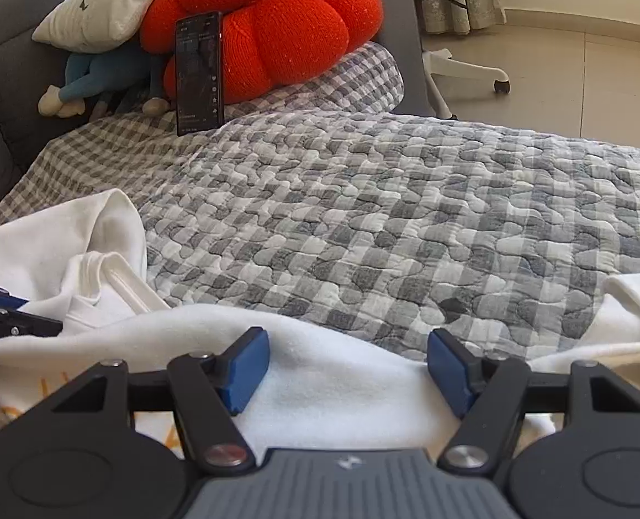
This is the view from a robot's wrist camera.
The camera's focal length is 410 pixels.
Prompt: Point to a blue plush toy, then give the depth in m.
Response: <95, 85>, 0.623m

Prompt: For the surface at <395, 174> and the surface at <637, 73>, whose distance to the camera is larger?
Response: The surface at <637, 73>.

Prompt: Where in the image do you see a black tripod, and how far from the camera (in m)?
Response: Not in frame.

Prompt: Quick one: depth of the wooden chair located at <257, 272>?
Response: No wooden chair visible.

